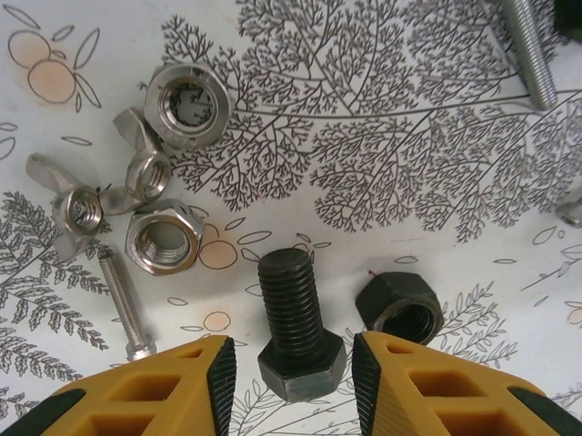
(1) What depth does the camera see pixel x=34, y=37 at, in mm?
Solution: 80 millimetres
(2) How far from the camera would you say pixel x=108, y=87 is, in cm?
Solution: 8.6 centimetres
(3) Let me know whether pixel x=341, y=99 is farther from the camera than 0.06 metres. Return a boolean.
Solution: true
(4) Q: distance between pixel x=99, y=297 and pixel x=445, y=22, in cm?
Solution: 12.3 centimetres
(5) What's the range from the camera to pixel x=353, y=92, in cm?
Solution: 9.4 centimetres
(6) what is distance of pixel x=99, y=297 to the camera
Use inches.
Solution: 4.2 inches
